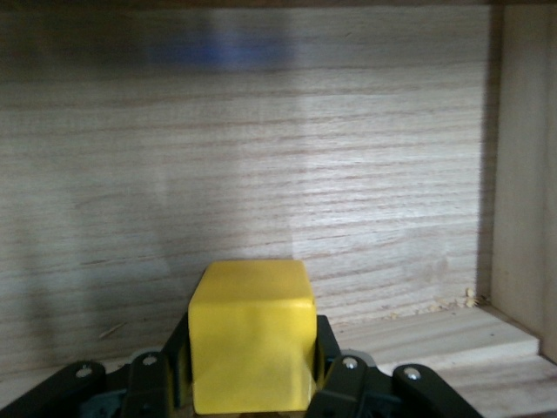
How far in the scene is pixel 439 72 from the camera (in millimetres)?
178

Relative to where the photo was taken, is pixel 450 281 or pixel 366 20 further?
pixel 450 281

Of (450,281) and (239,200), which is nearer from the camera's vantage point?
(239,200)

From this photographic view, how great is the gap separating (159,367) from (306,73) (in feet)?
0.478

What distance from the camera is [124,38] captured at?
15.8 centimetres

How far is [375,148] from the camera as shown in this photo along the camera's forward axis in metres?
0.181

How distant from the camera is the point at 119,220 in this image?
0.172 m

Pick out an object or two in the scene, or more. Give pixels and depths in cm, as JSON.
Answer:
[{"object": "yellow block", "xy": [251, 334], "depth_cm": 13.4}]

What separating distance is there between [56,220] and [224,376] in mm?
115

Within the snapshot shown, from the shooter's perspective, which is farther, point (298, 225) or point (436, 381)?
point (298, 225)

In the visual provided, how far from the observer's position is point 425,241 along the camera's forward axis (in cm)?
19.4

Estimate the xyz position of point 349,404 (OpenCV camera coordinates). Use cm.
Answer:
(1.8, 5.1, 8.8)

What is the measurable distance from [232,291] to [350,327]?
0.086m

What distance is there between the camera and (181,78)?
164 mm

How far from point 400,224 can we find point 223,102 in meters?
0.117

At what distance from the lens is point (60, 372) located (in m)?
0.105

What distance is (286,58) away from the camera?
0.168 m

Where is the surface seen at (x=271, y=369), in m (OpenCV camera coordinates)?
(-0.004, 0.065, 0.136)
